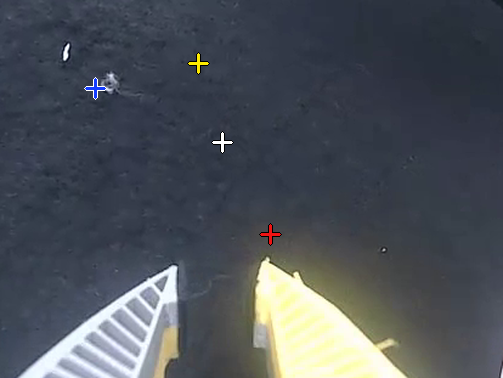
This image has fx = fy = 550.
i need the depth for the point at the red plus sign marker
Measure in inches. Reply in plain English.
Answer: The point at the red plus sign marker is at a depth of 8.3 in.
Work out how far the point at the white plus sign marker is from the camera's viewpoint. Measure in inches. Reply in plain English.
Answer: In this image, the depth of the point at the white plus sign marker is roughly 8.8 in.
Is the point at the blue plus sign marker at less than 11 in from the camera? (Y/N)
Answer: Y
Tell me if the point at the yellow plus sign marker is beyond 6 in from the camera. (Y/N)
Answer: Y
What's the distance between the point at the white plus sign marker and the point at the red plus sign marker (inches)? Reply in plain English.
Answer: A string stretched from the point at the white plus sign marker to the point at the red plus sign marker would measure 1.7 in.
